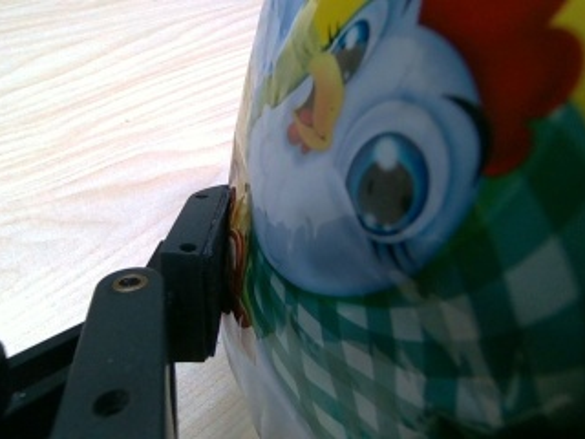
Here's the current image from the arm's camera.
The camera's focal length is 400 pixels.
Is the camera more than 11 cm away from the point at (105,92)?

Yes.

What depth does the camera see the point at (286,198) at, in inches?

2.7 in.

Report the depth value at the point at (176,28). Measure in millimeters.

271 mm.

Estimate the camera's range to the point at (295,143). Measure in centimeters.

6.7 cm.

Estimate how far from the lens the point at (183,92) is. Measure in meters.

0.228 m.

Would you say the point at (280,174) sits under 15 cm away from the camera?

Yes.

